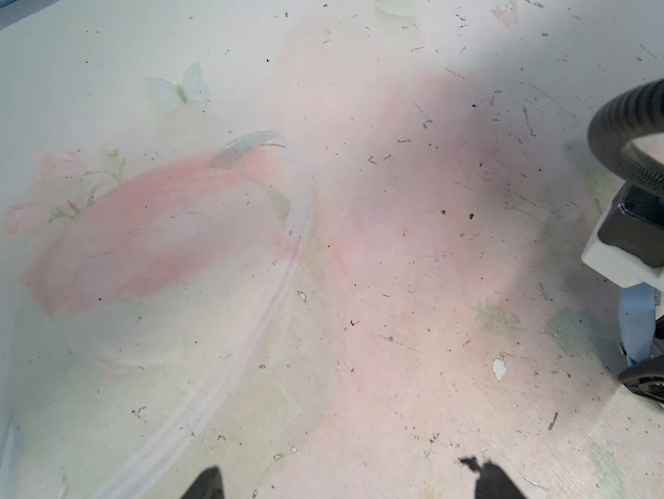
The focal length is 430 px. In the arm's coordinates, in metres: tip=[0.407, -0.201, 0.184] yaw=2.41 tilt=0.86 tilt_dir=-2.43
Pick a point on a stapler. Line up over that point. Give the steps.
Stapler: pixel (639, 315)
Going straight down, the gripper lands at: (301, 447)
Error right in the picture ~ 0.180 m
Error up in the picture ~ 0.061 m
Picture right, in the arm's axes = (cos(yaw), sin(yaw)) = (cos(2.41), sin(2.41)) = (-0.744, 0.668)
Picture up, in the arm's axes = (-sin(yaw), cos(yaw)) = (-0.668, -0.744)
Move = error right * picture right + error up * picture up = 0.180 * (-0.744, 0.668) + 0.061 * (-0.668, -0.744) = (-0.175, 0.075) m
Goal = tip + move = (0.407, -0.201) + (-0.175, 0.075) = (0.232, -0.126) m
Length of the move = sqrt((-0.175)**2 + 0.075**2) = 0.190 m
Lined up before the move (within 0.02 m)? 0.190 >= 0.02, so no
